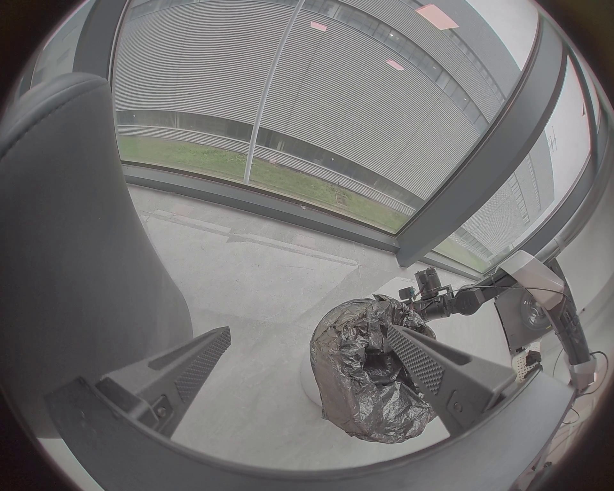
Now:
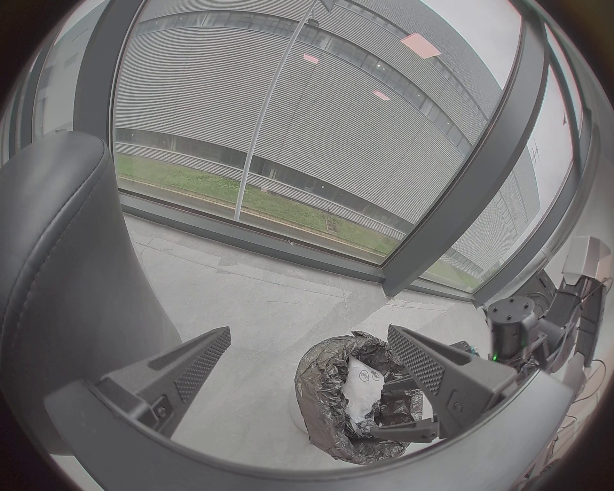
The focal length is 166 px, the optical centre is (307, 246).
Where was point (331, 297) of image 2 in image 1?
[344, 263]
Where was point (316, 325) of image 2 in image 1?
[329, 292]
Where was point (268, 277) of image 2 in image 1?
[278, 241]
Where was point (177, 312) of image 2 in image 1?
[184, 278]
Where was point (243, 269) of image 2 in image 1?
[253, 233]
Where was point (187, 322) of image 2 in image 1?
[194, 288]
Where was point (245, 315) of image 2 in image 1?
[255, 280]
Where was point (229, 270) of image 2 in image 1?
[238, 234]
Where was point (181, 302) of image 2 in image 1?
[187, 267]
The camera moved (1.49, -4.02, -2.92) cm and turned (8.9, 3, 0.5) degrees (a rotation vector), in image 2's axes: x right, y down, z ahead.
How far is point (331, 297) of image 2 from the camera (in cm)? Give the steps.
Same point in image 1: (344, 263)
Lens distortion: small
Without the rotation = (344, 263) rotated by (-8.9, -3, -0.5) degrees = (336, 289)
Shift in y = 289 − 297 = -8 px, too small to triangulate
Depth by eye ≈ 63.8 cm
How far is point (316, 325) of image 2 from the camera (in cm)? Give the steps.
Same point in image 1: (329, 292)
Lens distortion: small
Without the rotation = (329, 292) rotated by (-8.9, -3, -0.5) degrees = (322, 321)
Shift in x = 322 − 316 = 6 px, too small to triangulate
Depth by eye ≈ 52.4 cm
